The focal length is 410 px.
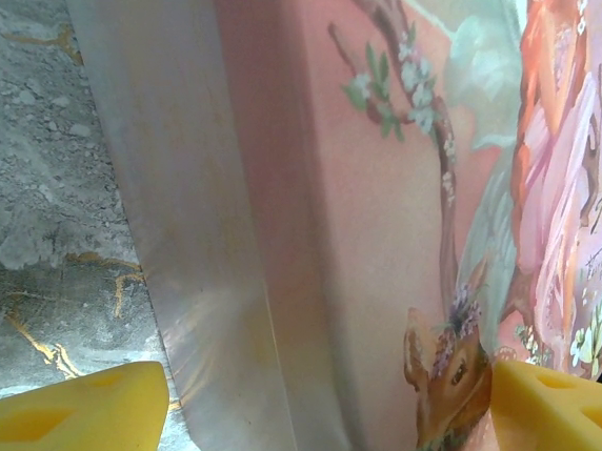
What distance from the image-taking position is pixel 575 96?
9.0 cm

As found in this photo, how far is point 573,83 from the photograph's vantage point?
0.09 meters

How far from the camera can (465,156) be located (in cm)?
6.6

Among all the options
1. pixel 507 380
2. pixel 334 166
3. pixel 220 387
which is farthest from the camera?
pixel 220 387

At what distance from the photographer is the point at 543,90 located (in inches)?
3.16

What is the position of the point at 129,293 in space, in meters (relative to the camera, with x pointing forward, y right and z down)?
(0.120, -0.049, 0.020)

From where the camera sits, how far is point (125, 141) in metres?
0.10

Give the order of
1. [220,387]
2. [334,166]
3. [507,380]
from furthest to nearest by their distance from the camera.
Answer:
[220,387] > [507,380] > [334,166]

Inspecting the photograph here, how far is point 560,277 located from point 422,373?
0.06 metres

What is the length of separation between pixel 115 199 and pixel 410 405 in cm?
9.0

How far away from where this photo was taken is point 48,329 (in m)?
0.11

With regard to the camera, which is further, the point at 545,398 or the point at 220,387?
the point at 220,387

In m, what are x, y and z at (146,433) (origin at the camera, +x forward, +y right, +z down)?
(0.086, -0.032, 0.043)

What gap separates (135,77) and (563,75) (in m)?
0.09

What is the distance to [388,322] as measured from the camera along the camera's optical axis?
0.06 m

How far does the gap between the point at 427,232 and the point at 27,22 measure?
0.325ft

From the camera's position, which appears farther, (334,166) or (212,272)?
(212,272)

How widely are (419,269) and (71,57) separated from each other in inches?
3.77

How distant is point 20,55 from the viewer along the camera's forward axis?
0.313 ft

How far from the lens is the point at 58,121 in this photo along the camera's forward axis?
0.335 ft

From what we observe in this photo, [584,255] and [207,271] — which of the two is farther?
[584,255]

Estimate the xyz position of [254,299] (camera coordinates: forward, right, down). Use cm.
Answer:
(7.0, -0.8, 1.2)

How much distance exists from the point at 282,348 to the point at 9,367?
0.08 meters
